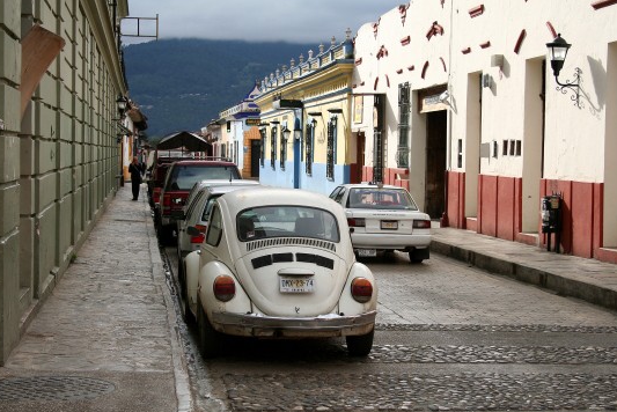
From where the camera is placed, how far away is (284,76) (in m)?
53.1

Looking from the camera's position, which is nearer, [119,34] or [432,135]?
[432,135]

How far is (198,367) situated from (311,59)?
35923mm

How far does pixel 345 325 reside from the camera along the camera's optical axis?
8.83 metres

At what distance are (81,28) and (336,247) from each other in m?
9.70

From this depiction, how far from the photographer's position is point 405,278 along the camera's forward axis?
51.7ft

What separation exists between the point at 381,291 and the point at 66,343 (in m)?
6.04

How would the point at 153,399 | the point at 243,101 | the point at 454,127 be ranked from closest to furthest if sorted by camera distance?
the point at 153,399, the point at 454,127, the point at 243,101

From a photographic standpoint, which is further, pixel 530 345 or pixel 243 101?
pixel 243 101

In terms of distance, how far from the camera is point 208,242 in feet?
33.3

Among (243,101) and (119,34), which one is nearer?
(119,34)

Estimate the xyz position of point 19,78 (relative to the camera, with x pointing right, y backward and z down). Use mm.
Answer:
(-2432, -8310, -1075)

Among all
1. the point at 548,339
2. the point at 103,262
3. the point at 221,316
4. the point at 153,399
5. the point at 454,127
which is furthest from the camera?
the point at 454,127

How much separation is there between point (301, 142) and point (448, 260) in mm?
28085

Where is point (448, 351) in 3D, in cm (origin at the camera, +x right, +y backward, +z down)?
(135, -960, 140)

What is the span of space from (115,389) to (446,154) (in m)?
20.9

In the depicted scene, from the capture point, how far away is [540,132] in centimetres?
2029

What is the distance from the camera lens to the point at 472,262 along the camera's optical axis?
60.6 feet

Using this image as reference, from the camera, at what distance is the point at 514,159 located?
68.2 feet

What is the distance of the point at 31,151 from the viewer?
33.1ft

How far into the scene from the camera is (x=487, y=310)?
1255 cm

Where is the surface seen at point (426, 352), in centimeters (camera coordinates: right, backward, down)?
(113, -952, 140)

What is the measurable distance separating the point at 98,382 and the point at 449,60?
1919 cm
